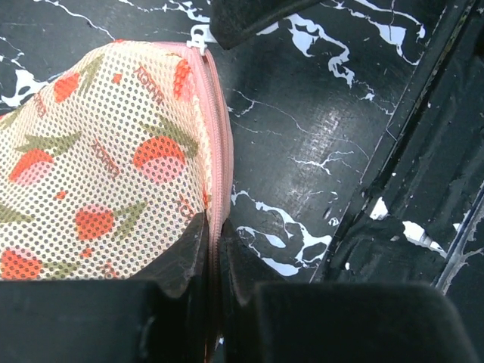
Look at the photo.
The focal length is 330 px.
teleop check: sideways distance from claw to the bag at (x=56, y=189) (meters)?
Roughly 0.086 m left.

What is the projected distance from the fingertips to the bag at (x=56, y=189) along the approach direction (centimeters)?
Estimated 2.9 cm.

